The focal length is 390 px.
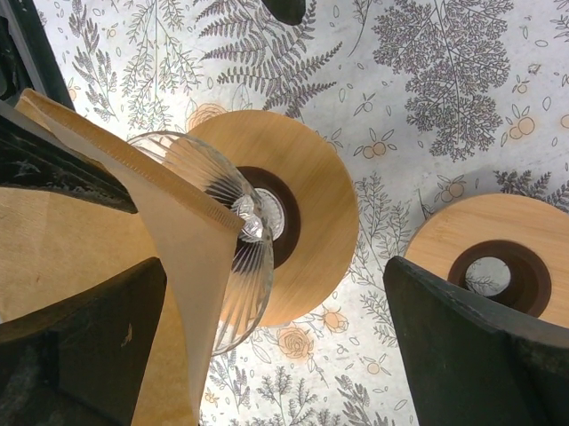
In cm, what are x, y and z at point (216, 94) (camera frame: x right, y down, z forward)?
(-5.5, -9.5, 30.8)

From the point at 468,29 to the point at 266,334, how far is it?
10.68 inches

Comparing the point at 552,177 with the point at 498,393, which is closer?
the point at 498,393

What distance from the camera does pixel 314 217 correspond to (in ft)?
0.666

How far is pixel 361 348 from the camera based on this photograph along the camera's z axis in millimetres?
301

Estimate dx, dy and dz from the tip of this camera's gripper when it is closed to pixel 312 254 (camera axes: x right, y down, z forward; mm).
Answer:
(19, 2, 56)

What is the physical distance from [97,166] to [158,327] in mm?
61

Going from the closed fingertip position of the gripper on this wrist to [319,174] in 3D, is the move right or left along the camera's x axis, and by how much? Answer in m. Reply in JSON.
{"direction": "right", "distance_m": 0.022}

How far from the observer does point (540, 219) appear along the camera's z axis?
24.0 centimetres

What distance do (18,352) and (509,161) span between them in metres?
0.288

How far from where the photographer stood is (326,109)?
0.948 ft

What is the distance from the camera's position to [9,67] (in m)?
0.350

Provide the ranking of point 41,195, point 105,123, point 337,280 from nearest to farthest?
point 41,195 → point 337,280 → point 105,123

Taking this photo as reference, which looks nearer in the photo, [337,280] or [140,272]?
[140,272]

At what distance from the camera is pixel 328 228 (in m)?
0.202

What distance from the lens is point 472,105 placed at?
0.266m

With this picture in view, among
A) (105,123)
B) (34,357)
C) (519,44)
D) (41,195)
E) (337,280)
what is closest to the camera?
(34,357)

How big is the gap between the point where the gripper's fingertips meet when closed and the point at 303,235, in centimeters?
5.9

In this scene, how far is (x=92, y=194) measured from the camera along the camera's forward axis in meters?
0.110

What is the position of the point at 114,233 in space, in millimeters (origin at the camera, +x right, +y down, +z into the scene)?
(-62, 8, 139)

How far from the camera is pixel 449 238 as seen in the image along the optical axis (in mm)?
253

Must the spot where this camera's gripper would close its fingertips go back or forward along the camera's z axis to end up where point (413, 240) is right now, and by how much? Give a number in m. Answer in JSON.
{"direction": "forward", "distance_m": 0.110}

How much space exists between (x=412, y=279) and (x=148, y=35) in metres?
0.301

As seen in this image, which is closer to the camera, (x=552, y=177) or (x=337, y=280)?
(x=337, y=280)

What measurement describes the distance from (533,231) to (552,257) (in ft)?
0.065

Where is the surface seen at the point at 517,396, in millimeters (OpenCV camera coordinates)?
(41, 32, 68)
